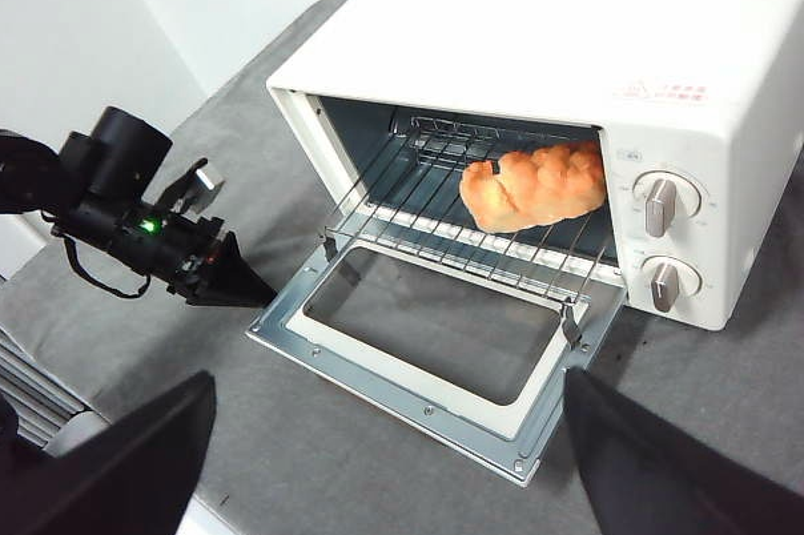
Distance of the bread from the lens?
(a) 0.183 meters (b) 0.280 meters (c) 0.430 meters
c
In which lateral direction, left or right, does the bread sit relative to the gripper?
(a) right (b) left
a
